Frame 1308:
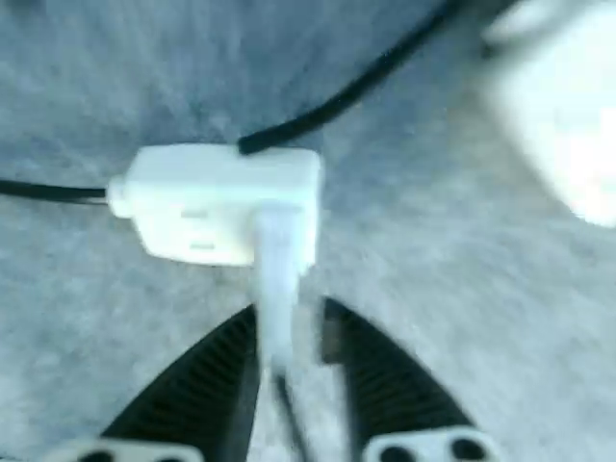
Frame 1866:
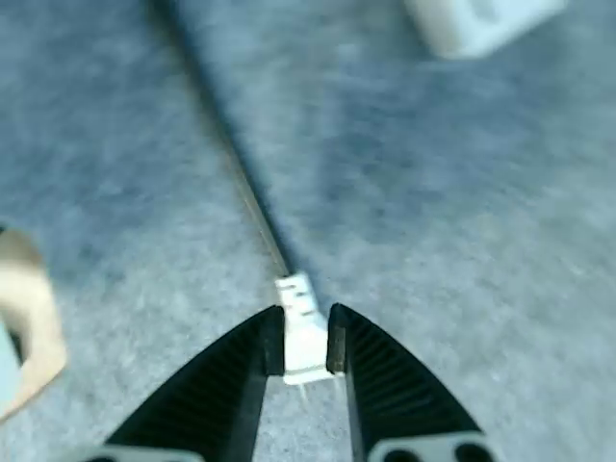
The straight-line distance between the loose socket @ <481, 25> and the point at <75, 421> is 206mm.
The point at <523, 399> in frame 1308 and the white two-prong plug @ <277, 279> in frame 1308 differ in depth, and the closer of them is the white two-prong plug @ <277, 279> in frame 1308.
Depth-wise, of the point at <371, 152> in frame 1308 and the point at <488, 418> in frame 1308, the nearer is the point at <371, 152> in frame 1308.
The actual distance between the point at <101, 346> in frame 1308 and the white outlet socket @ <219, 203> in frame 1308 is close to 104mm.
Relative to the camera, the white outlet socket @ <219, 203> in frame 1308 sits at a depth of 130mm.
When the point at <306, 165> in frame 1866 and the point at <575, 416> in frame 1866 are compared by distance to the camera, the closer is the point at <306, 165> in frame 1866.
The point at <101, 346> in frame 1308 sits 189mm from the camera.
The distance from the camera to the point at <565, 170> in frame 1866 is 170mm.
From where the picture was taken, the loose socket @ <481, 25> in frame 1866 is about 136mm away.
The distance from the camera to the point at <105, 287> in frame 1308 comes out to 175mm.
